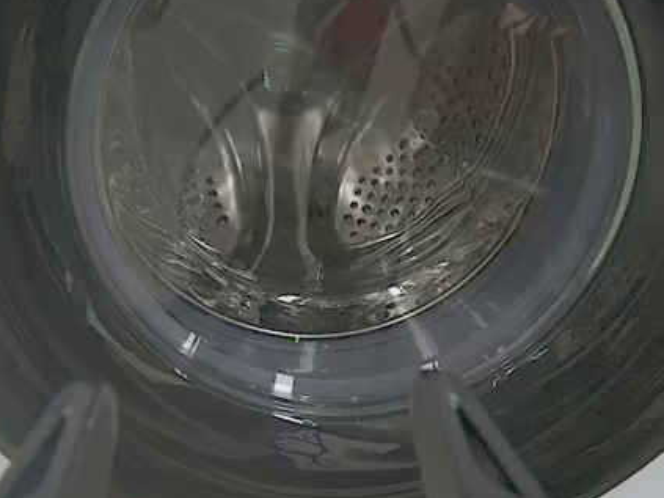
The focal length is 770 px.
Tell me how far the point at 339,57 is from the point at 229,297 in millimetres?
145

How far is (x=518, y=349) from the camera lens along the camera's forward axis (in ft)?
1.443

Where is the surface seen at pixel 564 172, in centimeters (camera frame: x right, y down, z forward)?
(12.3, -4.1, 41.7)

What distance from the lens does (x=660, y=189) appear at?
38.7 centimetres

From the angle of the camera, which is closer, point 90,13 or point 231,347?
point 90,13

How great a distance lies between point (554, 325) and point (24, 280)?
0.281 meters

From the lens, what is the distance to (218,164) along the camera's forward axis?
39.8 centimetres

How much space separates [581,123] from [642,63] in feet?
0.148

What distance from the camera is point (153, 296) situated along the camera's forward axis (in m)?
0.417

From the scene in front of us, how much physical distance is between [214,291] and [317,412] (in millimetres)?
91

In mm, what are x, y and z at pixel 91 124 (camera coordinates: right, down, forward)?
(-118, -61, 370)

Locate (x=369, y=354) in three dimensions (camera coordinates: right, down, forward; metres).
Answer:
(0.022, 0.062, 0.454)

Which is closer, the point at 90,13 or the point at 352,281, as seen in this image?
the point at 90,13

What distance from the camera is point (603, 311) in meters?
0.415

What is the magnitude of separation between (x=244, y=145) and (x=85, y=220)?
0.091m

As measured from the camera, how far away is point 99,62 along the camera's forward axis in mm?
357

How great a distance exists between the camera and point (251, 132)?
39.3 cm

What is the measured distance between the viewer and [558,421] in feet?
1.406

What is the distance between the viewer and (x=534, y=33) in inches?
14.98

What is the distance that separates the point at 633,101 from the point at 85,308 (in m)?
0.291
